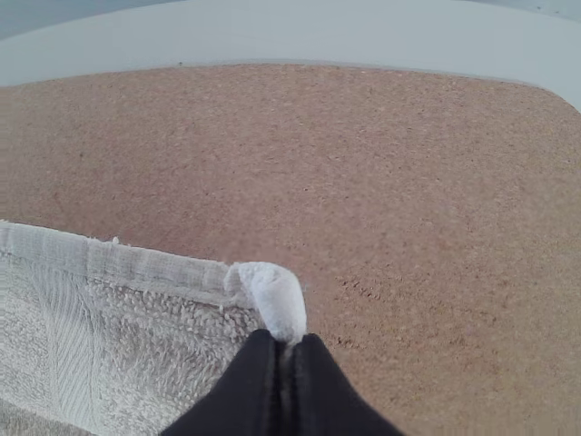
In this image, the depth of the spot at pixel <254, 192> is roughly 23.6cm.
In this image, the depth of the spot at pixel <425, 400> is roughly 20.2cm.
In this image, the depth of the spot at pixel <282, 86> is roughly 24.6cm.
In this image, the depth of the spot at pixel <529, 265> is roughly 20.7cm.
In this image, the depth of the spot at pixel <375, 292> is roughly 21.6cm.
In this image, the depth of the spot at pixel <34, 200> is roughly 25.9cm.
